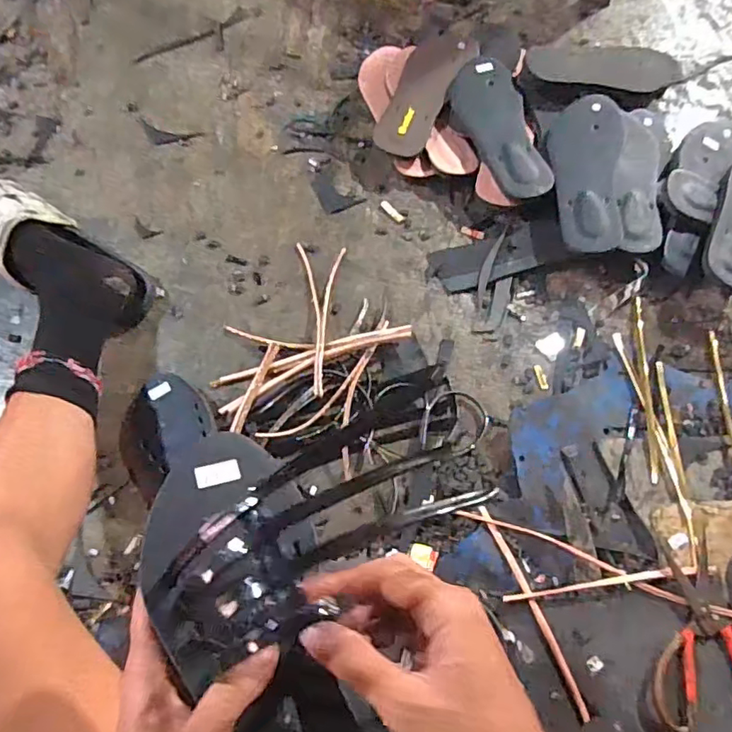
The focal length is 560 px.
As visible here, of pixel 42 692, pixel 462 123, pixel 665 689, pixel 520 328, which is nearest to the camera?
pixel 42 692

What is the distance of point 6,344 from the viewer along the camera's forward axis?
2.284 feet

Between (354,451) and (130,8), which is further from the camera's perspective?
(130,8)

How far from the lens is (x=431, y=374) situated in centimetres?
69.1

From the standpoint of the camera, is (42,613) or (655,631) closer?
(42,613)

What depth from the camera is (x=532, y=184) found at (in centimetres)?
77.9

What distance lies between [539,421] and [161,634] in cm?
50.2

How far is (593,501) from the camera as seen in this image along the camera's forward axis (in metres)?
0.620

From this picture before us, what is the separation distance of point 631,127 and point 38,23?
898mm

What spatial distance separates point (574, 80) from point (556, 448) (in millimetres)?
553

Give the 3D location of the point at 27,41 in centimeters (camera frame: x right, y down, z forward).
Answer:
(-51.7, -49.4, 90.1)

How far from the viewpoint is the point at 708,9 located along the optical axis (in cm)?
97.7

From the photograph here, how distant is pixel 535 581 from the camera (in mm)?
594

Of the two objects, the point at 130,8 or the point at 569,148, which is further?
the point at 130,8

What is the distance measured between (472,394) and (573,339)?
0.158m

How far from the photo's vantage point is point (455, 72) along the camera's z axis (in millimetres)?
845

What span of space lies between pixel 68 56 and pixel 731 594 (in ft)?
3.761

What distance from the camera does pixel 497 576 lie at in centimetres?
59.0

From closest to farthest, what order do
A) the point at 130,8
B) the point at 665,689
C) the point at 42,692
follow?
1. the point at 42,692
2. the point at 665,689
3. the point at 130,8

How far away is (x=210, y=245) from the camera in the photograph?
0.755 metres

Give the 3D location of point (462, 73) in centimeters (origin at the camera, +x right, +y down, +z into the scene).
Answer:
(13.9, -41.7, 84.1)

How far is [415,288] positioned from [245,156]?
1.025 ft

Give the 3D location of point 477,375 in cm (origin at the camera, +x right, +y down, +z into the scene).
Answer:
(13.8, 1.3, 69.6)
